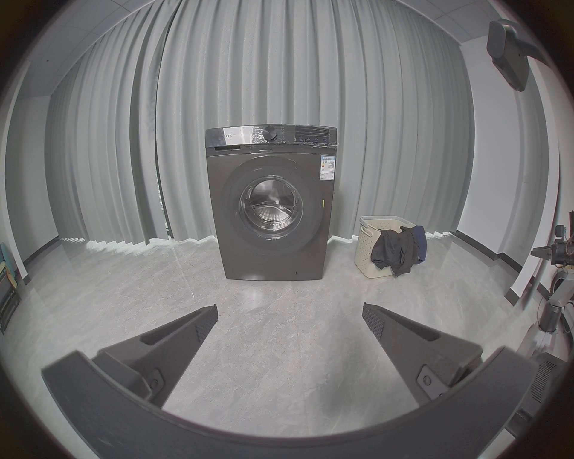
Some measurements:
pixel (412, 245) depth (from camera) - 0.785m
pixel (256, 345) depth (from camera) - 0.559m
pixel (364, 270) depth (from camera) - 0.969m
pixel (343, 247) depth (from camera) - 1.334m
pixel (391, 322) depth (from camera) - 0.066m
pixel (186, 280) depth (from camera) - 0.901m
